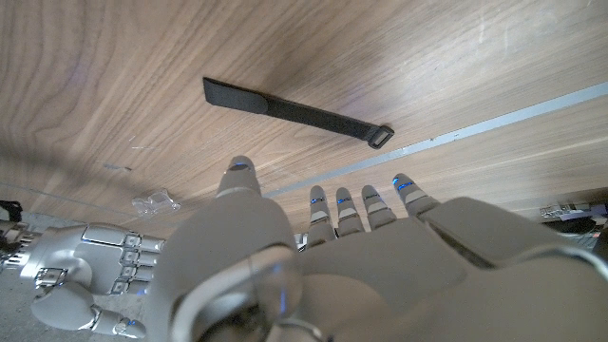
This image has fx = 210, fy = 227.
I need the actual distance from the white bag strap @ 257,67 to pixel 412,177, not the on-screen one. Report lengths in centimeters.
I can't see the white bag strap here.

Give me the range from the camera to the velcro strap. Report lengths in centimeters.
Looks like 21.5 cm.

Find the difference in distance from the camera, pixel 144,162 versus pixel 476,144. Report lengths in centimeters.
Close to 6.7 cm.

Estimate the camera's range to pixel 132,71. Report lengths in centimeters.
Its depth is about 18.7 cm.

